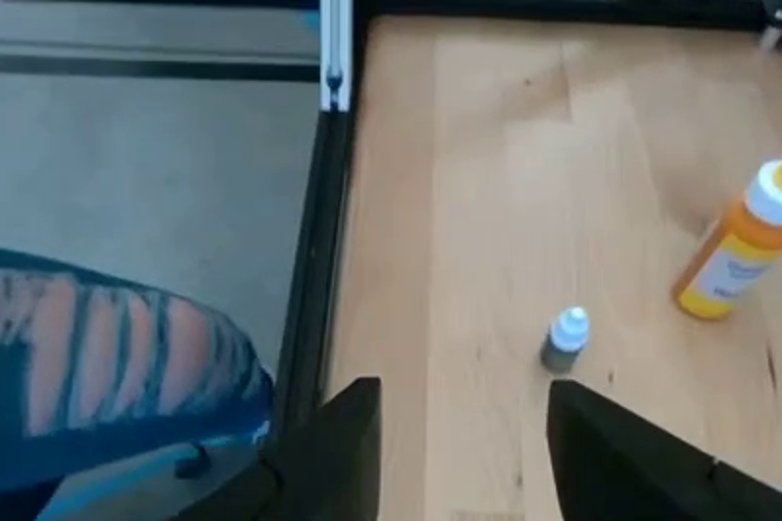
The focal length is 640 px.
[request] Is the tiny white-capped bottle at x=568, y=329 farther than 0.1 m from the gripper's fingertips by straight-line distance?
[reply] yes
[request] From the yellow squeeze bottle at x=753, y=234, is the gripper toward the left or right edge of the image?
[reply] left
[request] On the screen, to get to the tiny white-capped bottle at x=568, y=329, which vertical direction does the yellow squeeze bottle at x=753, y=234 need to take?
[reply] down
